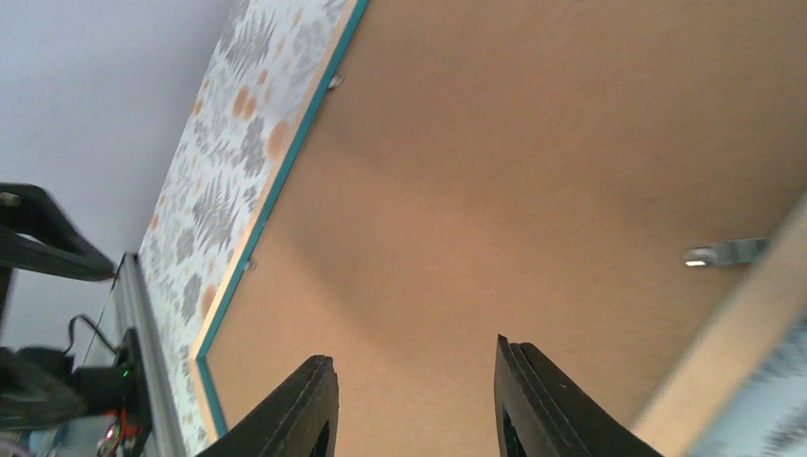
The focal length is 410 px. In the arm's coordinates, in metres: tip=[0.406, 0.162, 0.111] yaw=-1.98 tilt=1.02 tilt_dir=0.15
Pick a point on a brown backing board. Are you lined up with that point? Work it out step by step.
Brown backing board: at (553, 140)
Going straight down, the gripper lands at: (571, 381)
Error right in the picture ≈ 0.008 m (as if seen from straight overhead; perspective puts the point's pixel left of the landing spot)
Error up in the picture ≈ 0.103 m
Picture right, in the arm's axes = (cos(yaw), sin(yaw)) = (cos(-1.98), sin(-1.98)) = (-0.398, -0.917)
Picture up, in the arm's axes = (-sin(yaw), cos(yaw)) = (0.917, -0.398)
Move = error right × picture right + error up × picture up = 0.008 × (-0.398, -0.917) + 0.103 × (0.917, -0.398) = (0.091, -0.048) m
New position = tip + move = (0.406, 0.162) + (0.091, -0.048) = (0.497, 0.114) m
Length of the move = √(0.091² + (-0.048)²) = 0.103 m
Lined up (within 0.02 m)? 0.103 ≥ 0.02, so no
